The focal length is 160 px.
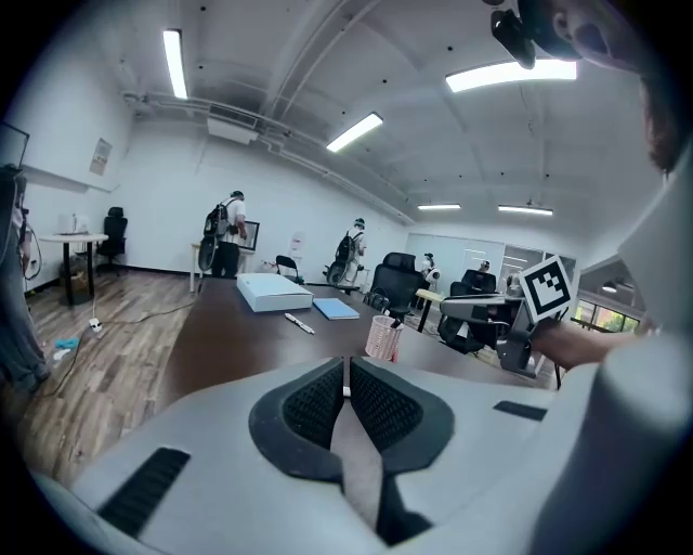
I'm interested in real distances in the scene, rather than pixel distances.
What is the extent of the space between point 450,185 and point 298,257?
4.741m

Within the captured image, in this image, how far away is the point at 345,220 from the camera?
4.330 meters

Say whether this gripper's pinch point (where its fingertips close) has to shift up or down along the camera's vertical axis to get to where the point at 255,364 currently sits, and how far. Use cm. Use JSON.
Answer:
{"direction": "down", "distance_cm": 12.6}

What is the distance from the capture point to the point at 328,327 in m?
0.544

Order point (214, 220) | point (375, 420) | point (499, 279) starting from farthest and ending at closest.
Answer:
point (499, 279) → point (214, 220) → point (375, 420)

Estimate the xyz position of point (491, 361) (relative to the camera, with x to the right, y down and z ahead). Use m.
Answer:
(2.300, 1.359, 1.969)

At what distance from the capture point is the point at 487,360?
201.1cm

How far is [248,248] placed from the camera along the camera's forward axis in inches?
94.02

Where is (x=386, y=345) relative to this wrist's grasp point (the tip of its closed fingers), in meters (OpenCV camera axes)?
(0.092, 0.127, 0.300)

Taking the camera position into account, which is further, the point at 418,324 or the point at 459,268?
the point at 459,268

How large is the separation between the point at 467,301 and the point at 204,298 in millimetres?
763

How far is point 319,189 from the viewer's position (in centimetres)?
373.6

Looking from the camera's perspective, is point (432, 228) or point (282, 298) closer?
point (282, 298)

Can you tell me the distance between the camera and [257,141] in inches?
104.67

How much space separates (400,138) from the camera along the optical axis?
9.242 ft

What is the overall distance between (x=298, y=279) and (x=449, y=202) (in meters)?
5.300

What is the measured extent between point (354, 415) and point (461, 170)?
16.505 feet

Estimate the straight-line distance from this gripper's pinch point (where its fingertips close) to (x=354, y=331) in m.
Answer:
0.474

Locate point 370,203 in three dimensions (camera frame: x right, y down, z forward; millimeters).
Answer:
(683, -2261, 4707)

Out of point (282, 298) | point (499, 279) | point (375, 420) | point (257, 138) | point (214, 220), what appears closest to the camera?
point (375, 420)

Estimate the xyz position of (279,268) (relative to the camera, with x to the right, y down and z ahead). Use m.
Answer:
(-1.324, -0.176, 3.025)

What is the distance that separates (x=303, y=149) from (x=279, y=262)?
2.676 metres

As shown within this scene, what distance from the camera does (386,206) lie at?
4.557m

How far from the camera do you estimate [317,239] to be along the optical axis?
156.02 inches

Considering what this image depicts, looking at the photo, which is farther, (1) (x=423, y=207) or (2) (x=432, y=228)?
(2) (x=432, y=228)

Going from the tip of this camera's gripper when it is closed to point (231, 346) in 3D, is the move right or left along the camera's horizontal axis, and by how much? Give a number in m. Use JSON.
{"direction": "left", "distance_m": 0.276}

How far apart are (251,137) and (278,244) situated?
2.273 metres
